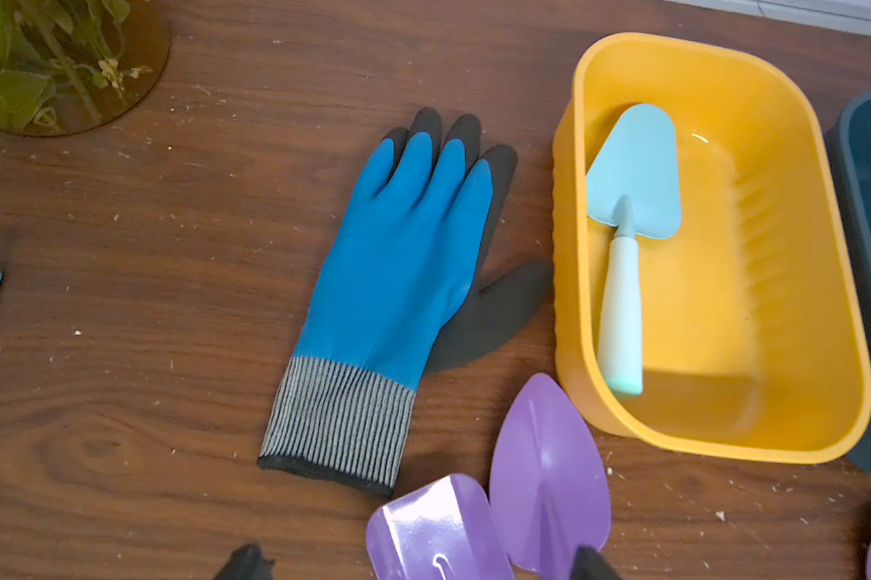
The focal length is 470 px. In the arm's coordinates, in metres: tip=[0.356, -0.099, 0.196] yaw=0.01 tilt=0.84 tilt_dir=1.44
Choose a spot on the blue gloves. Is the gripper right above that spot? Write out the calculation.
Blue gloves: pixel (409, 255)
Spot straight below the gripper: (360, 500)
Gap right in the image ≈ 0.024 m
Gap up in the image ≈ 0.134 m
Image right, in the arm's axes = (cos(yaw), sin(yaw)) = (cos(0.01), sin(0.01)) = (1.000, 0.010)
Image up, in the arm's axes = (-sin(yaw), cos(yaw)) = (-0.010, 1.000)
Move = gap right × image right + gap up × image up = 0.024 × (1.000, 0.010) + 0.134 × (-0.010, 1.000) = (0.023, 0.134) m
New position = tip + move = (0.356, -0.099) + (0.023, 0.134) = (0.379, 0.035) m
Length of the move = √(0.023² + 0.134²) = 0.136 m
Lined up (within 0.02 m)? 0.136 ≥ 0.02, so no
